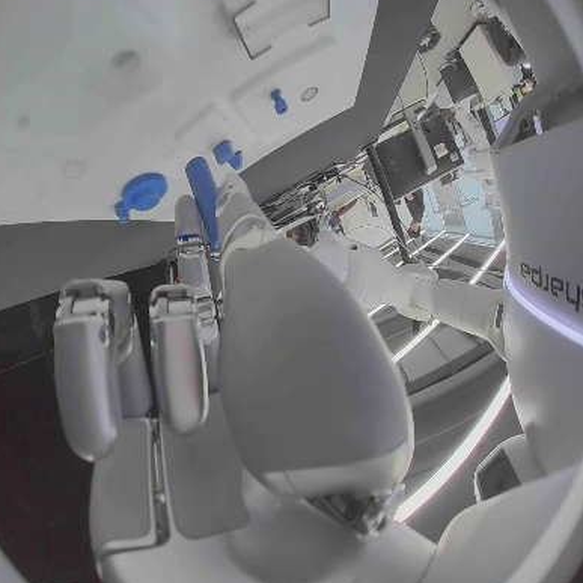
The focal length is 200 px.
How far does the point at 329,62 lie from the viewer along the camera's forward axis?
15.9 centimetres

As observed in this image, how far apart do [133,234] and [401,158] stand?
4.917 ft

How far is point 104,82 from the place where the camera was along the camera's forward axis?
2.53 inches

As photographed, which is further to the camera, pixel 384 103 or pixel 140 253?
pixel 140 253

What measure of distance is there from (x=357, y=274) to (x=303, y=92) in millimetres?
269

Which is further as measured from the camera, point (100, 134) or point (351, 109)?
point (351, 109)

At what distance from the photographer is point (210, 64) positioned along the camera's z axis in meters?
0.105

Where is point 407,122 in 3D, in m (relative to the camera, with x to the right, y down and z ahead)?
(0.782, -0.833, 1.017)

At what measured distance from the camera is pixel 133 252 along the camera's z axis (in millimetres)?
393

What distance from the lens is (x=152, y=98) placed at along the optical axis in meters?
0.103

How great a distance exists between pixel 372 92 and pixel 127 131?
0.355 meters

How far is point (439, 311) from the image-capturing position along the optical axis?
43.6 cm

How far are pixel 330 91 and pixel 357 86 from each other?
0.185ft

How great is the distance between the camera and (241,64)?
120 mm

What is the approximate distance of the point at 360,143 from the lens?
1.671 feet

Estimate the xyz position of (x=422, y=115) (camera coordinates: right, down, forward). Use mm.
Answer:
(940, -920, 1029)

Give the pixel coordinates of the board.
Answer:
(77,71)

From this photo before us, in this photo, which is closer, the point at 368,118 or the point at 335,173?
the point at 368,118
